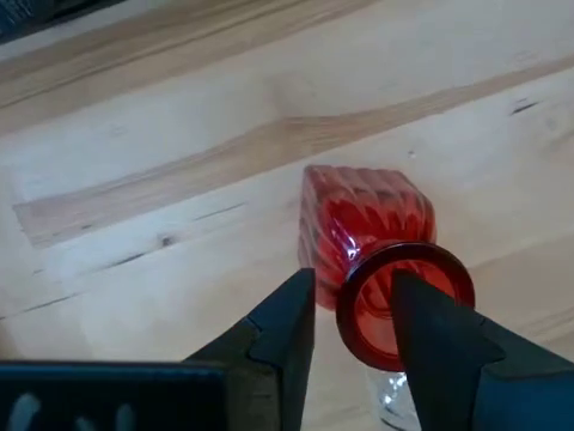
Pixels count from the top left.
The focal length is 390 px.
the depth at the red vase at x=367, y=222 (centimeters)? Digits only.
12.0
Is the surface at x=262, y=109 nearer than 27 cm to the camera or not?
yes
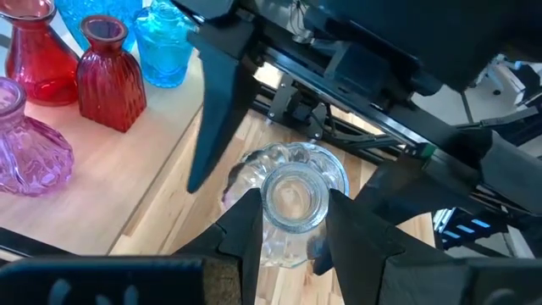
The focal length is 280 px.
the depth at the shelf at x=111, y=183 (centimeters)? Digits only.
27.4
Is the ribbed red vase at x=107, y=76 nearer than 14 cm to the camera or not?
no
